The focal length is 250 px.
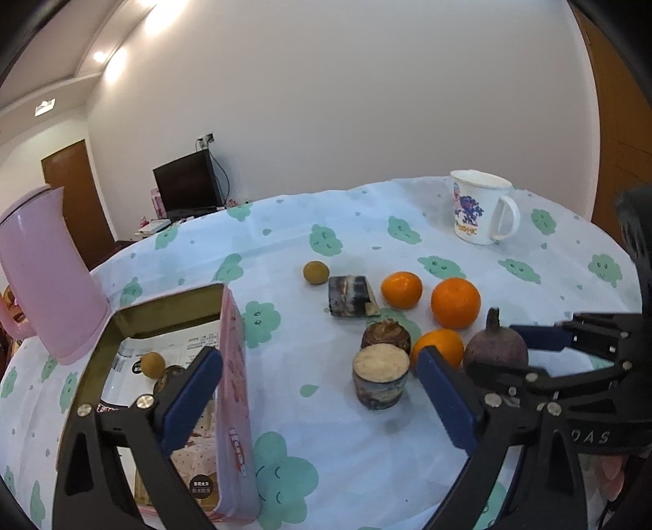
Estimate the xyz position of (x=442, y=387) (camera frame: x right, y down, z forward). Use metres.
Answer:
(0.047, 0.042, 0.081)

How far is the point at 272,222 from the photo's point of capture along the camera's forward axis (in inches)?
14.40

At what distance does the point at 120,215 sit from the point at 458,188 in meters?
3.880

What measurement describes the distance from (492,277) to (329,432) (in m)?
0.248

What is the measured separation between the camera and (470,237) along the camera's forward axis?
0.316m

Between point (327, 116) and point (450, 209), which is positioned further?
point (327, 116)

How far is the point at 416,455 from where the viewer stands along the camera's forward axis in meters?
0.116

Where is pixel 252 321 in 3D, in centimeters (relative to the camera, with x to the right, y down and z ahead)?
(-6.8, 4.3, 24.3)

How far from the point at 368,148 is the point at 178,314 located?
1234 mm

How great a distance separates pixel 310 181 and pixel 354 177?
0.270 metres

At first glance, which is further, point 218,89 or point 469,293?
point 218,89

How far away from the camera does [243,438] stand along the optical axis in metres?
0.126

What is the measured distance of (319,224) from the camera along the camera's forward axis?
1.217 ft

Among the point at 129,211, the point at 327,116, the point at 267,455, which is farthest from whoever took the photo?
the point at 129,211

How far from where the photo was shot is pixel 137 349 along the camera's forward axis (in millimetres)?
213

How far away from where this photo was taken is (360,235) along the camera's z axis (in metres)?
0.365

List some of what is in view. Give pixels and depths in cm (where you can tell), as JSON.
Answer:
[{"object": "pink tin box", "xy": [234, 391], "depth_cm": 14.6}, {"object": "pink kettle", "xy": [49, 273]}, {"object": "small brown fruit", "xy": [152, 363], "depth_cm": 17.6}]

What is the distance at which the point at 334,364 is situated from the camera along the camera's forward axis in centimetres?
18.7
